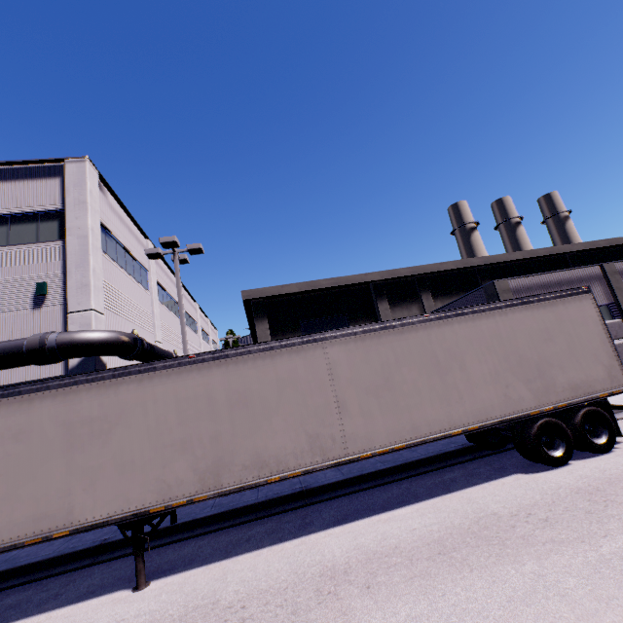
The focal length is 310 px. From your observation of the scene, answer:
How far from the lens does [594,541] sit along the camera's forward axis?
4457mm

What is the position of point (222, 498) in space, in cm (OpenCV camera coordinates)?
(-261, 550, 914)

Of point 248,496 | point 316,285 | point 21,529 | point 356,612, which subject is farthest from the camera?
point 316,285

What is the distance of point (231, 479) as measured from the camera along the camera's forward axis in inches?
242

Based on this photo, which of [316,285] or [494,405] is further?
[316,285]

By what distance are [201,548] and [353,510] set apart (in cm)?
343

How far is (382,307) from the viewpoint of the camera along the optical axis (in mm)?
25641

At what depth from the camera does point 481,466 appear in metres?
8.23

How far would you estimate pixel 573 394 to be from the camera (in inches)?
301

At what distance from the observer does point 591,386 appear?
777 centimetres

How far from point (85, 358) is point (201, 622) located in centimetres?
1116

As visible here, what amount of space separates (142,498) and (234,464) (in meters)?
1.74

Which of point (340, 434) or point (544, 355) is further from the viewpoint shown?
point (544, 355)

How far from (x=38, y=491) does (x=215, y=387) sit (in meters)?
3.50

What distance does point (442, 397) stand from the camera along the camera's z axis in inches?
282

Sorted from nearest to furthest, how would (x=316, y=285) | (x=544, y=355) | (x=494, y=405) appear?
(x=494, y=405), (x=544, y=355), (x=316, y=285)

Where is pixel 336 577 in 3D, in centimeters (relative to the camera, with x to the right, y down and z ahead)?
(39, 414, 484)

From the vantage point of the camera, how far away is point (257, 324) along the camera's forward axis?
2383 centimetres

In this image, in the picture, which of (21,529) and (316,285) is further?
(316,285)

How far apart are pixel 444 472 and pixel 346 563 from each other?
437cm

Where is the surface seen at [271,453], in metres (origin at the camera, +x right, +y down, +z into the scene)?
(-0.83, 2.90, 6.37)

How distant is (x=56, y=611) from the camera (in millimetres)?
5488

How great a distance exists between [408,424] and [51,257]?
1564cm
